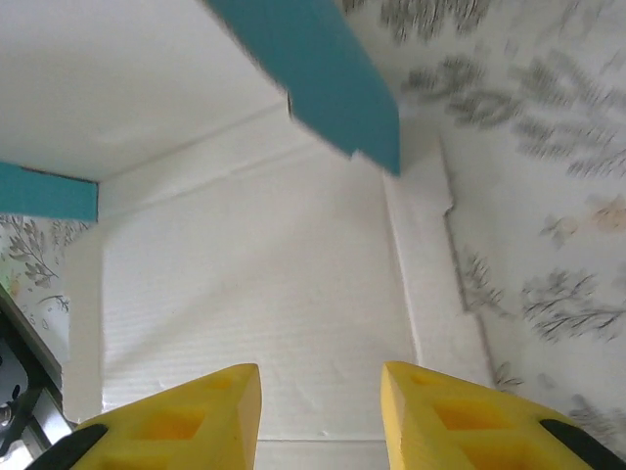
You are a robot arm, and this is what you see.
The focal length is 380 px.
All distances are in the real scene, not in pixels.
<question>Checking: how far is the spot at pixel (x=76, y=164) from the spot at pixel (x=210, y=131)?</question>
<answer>Approx. 8.4 centimetres.</answer>
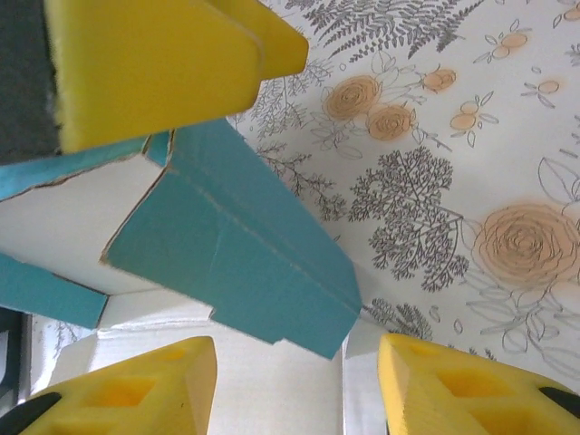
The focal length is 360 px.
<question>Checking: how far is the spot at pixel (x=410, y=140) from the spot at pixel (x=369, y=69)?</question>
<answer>Approx. 7.7 centimetres.</answer>
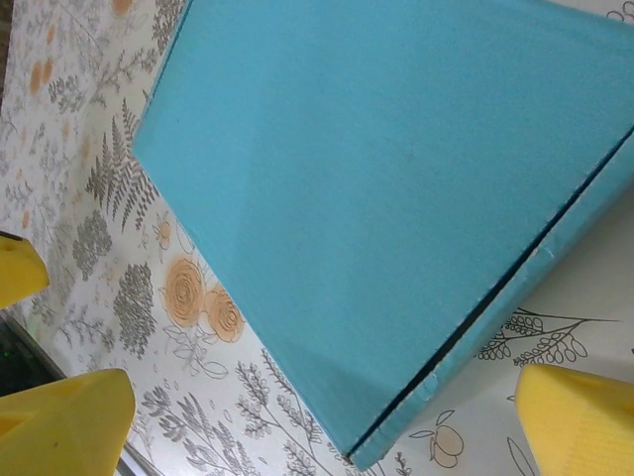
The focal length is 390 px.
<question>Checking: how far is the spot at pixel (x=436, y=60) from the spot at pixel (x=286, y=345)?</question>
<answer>Approx. 10.0 centimetres.</answer>
